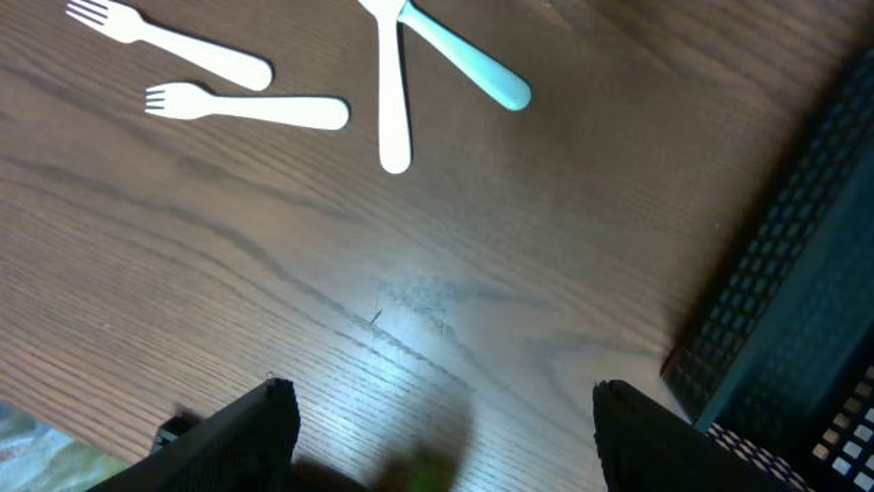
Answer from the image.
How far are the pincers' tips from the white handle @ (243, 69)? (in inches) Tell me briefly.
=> 12.6 inches away.
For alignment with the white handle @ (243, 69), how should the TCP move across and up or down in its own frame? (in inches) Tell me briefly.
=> You'd move 5.7 inches to the left and 1.8 inches up.
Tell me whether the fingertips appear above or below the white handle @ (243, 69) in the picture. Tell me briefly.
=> The fingertips appear below the white handle @ (243, 69) in the picture.
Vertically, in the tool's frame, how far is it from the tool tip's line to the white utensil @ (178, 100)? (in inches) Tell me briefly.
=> A correction of 1.0 inches up.
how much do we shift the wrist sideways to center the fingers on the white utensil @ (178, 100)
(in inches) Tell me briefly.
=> 7.8 inches to the left, roughly.
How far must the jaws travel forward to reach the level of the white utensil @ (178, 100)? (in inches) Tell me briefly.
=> The white utensil @ (178, 100) is 10.9 inches ahead.
